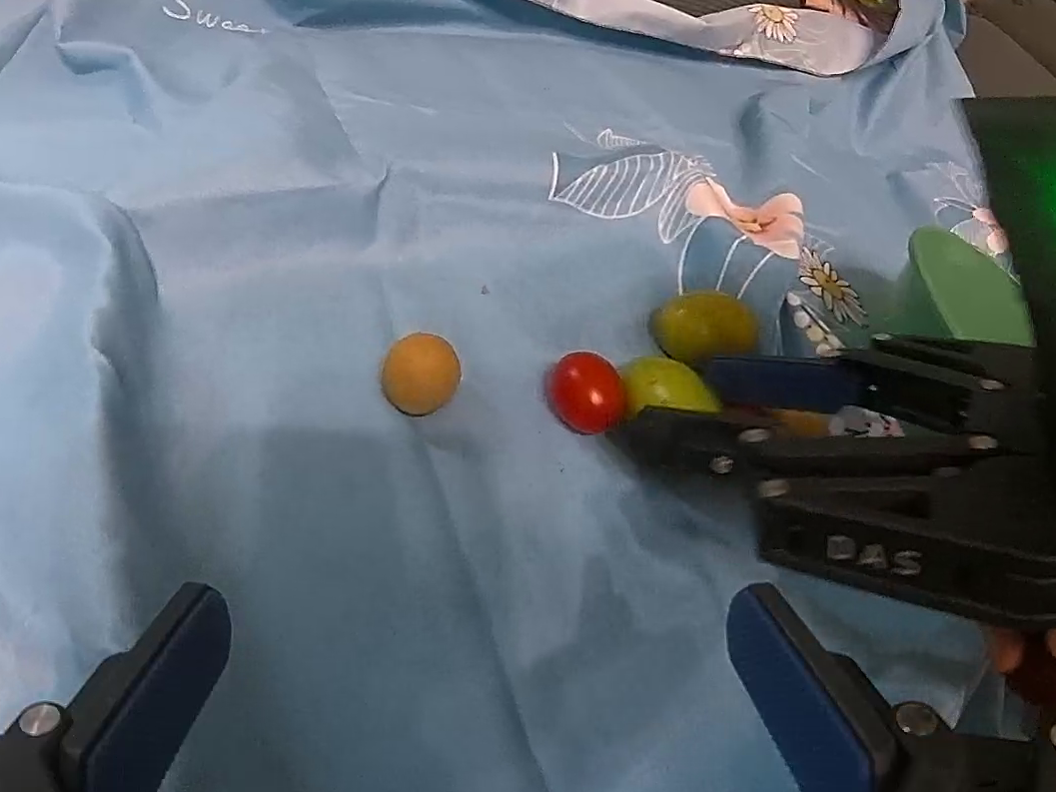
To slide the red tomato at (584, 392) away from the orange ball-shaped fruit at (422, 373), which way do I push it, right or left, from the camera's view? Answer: right
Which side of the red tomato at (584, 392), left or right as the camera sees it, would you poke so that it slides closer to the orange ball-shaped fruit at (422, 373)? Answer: right
